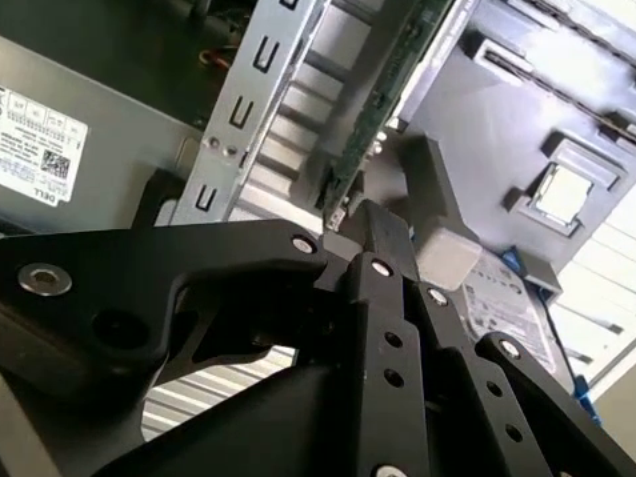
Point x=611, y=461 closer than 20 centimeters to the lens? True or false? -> True
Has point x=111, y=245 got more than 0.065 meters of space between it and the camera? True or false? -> True
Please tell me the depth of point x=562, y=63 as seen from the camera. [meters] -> It's about 0.32 meters away.
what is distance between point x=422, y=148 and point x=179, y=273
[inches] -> About 11 inches apart.
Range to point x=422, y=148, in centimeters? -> The camera is 35 centimeters from point x=422, y=148.
